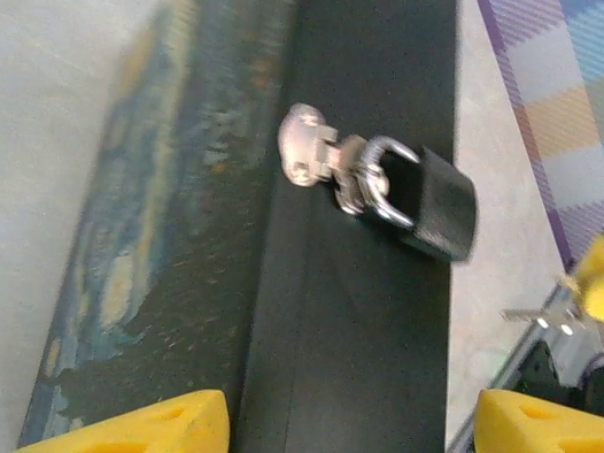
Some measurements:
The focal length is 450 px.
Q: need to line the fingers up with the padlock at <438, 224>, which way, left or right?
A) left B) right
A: B
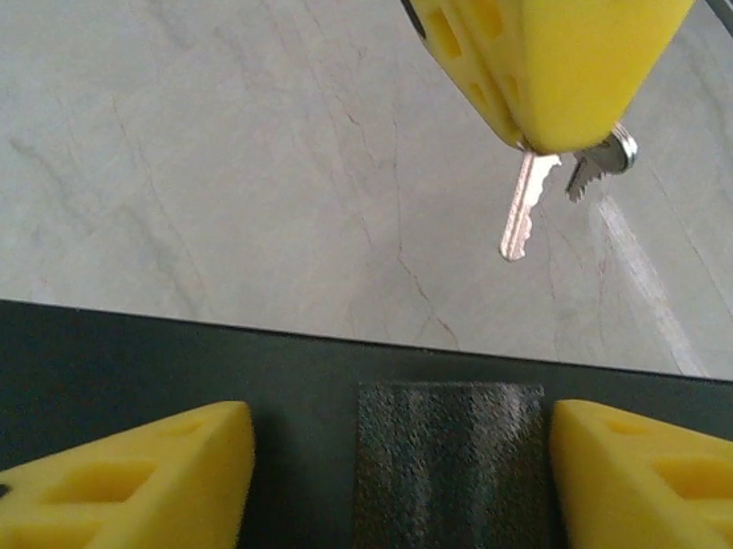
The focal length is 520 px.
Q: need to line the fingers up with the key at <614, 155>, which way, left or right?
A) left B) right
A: B
